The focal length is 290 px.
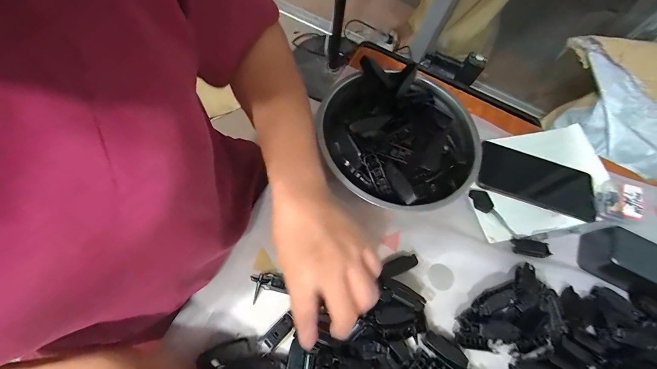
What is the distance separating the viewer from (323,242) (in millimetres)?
231

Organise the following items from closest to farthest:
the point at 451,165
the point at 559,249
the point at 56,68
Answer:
the point at 56,68 < the point at 451,165 < the point at 559,249

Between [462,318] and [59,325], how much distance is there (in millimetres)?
357

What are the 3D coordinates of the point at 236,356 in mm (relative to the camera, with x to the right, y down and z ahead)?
(-93, 175, 295)

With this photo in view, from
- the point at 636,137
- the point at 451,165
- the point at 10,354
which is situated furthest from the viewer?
the point at 636,137

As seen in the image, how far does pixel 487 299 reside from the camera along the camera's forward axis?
322 mm

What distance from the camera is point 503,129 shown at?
1.487ft

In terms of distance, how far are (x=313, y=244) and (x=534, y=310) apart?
0.944 feet

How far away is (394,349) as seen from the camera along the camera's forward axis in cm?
30.5

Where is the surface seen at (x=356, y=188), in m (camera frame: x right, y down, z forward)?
(0.031, 0.005, 0.327)

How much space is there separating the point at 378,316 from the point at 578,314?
246mm

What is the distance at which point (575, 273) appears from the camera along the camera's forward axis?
1.217 feet

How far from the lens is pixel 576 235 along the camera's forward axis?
1.280 ft

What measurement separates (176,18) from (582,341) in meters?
0.499

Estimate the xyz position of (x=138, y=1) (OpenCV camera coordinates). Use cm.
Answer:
(-10.6, -10.2, 16.3)

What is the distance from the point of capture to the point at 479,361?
325 millimetres

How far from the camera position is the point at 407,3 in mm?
1442

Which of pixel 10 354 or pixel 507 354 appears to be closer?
pixel 10 354

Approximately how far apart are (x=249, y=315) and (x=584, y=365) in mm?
368

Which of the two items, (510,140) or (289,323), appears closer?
(289,323)

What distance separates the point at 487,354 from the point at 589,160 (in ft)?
1.038

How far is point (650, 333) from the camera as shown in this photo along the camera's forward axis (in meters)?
0.328

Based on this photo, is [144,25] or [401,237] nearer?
[144,25]
